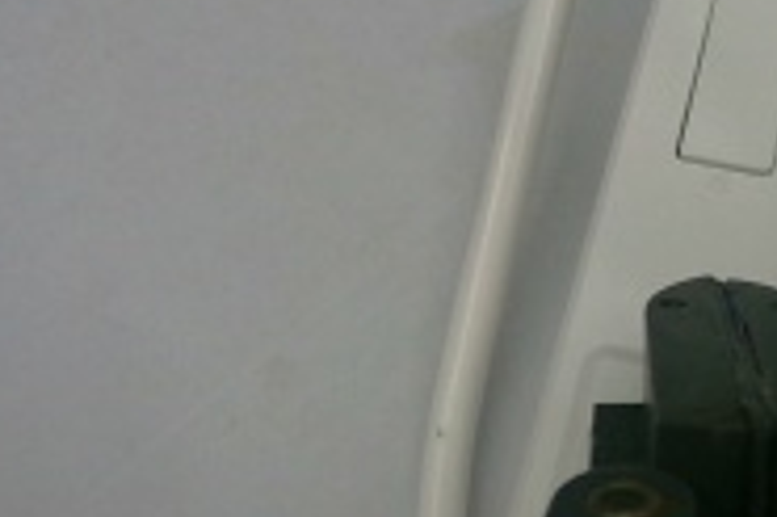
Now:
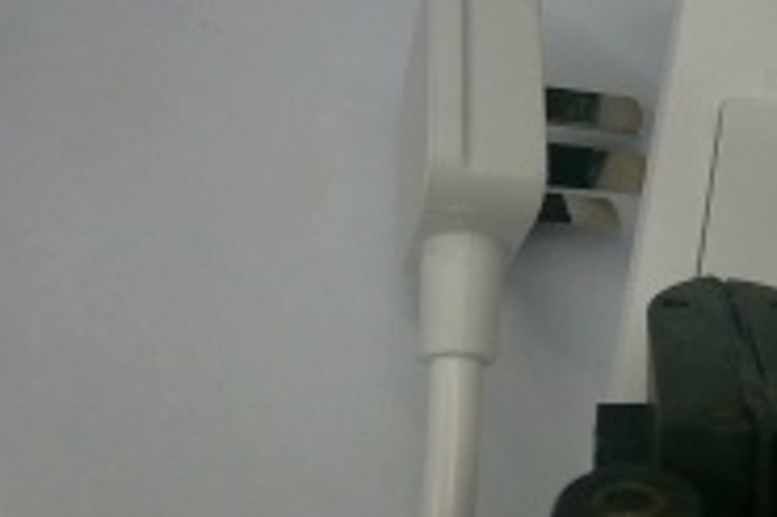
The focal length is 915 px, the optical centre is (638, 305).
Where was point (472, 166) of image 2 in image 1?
out of view
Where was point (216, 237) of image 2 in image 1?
out of view
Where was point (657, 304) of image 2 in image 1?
on the gripper
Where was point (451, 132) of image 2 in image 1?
out of view
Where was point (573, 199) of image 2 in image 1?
out of view
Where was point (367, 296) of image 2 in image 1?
out of view
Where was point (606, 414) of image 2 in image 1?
on the gripper
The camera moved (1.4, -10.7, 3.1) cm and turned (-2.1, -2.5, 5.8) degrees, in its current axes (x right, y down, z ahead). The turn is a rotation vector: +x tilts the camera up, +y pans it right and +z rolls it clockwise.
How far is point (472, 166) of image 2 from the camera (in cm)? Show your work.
Same point in image 1: out of view, so can't triangulate
Depth by eye ≈ 11.6 cm
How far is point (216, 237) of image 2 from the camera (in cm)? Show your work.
Same point in image 1: out of view, so can't triangulate
Depth by eye ≈ 15.8 cm
